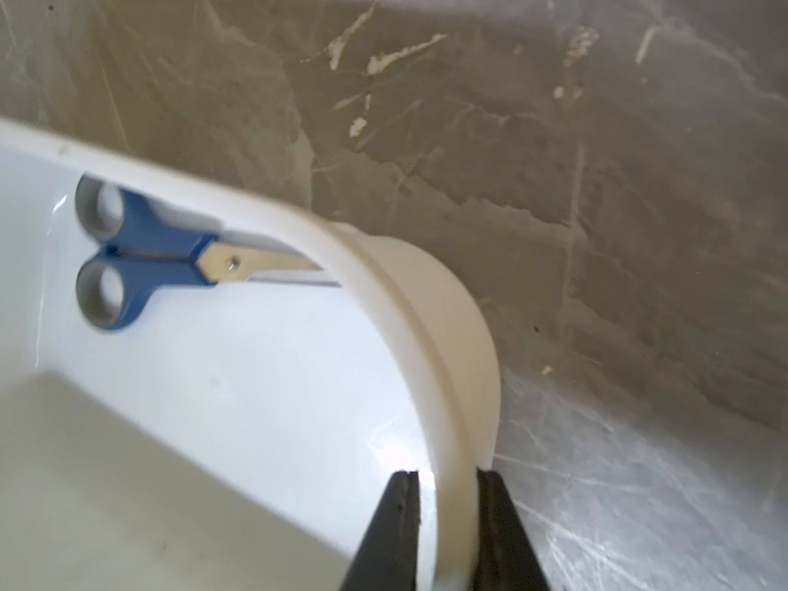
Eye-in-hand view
the navy-handled scissors left/right of gripper ... left
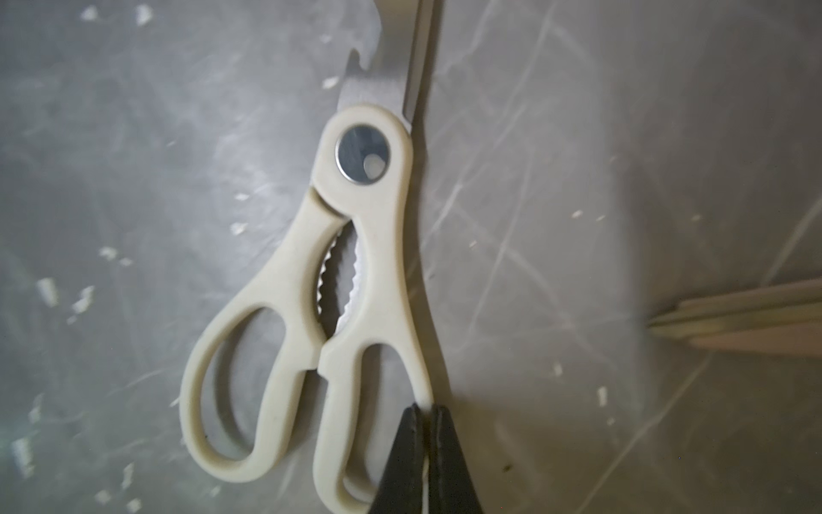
the cream scissors left/right of gripper ... left
